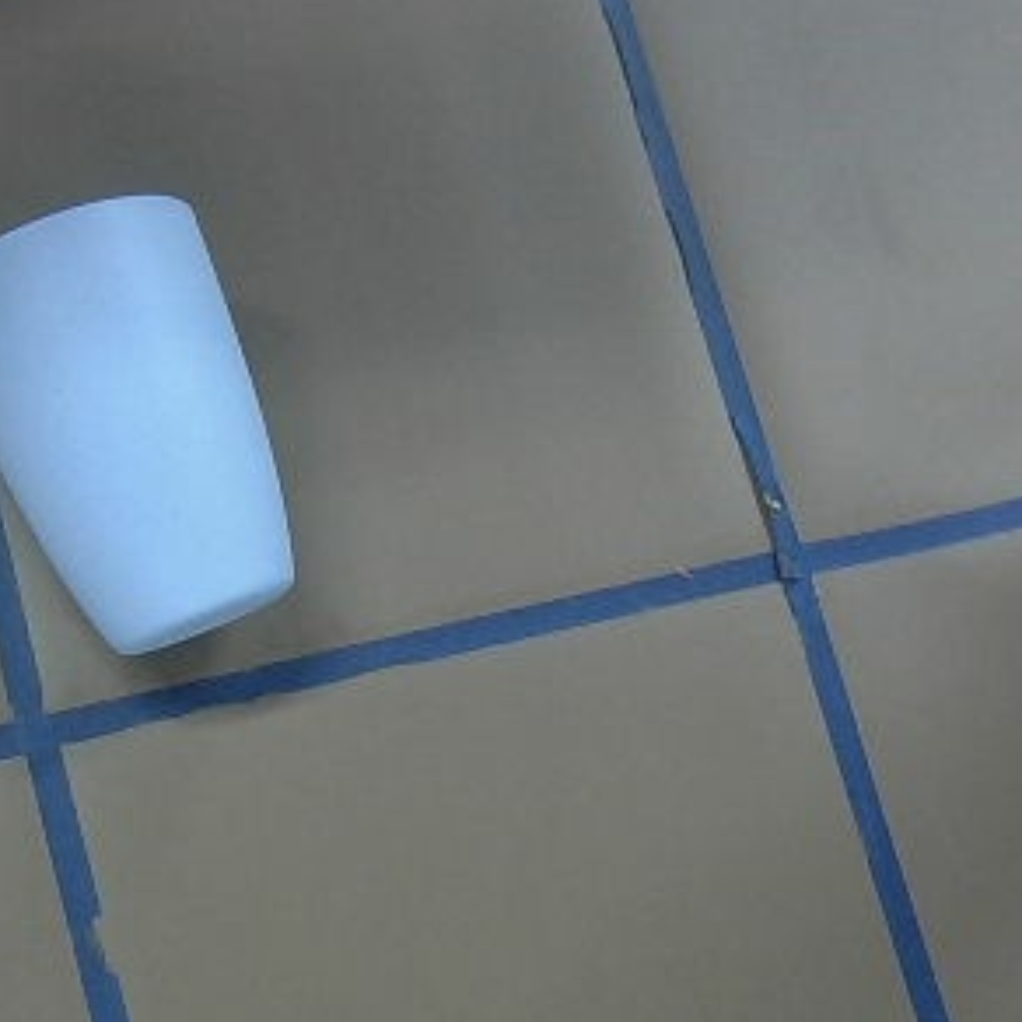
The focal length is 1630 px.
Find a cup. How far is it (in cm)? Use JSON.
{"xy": [89, 344], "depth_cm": 40.8}
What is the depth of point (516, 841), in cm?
47.8
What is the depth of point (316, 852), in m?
0.47
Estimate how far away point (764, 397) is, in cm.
51.8
